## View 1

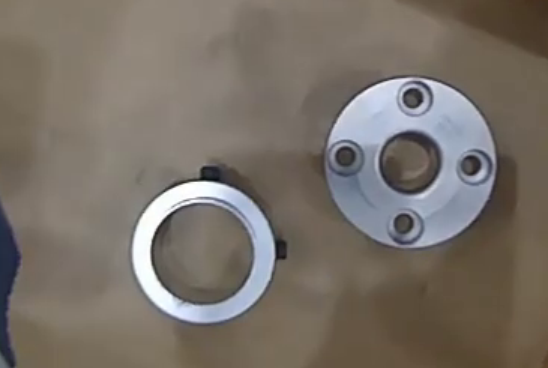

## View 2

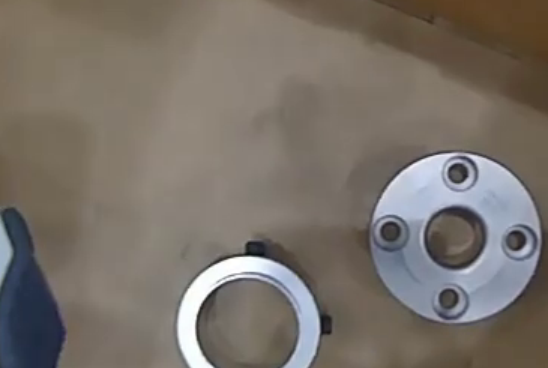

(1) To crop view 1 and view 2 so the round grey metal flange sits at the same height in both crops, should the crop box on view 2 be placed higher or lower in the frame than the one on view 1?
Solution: lower
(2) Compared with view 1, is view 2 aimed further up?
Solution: yes
